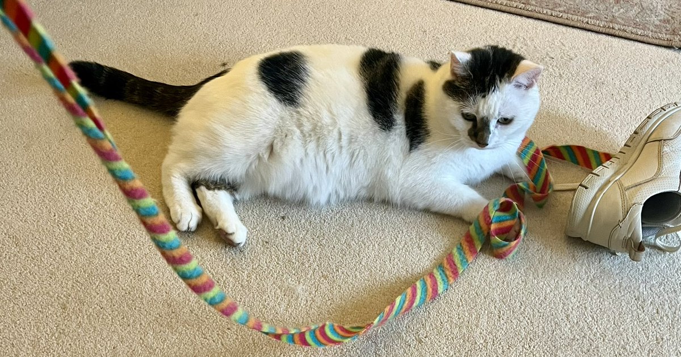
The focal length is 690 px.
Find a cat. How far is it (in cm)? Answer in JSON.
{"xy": [336, 129], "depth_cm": 76.8}
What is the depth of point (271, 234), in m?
0.78
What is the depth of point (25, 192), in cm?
78.8
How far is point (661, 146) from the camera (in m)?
0.77
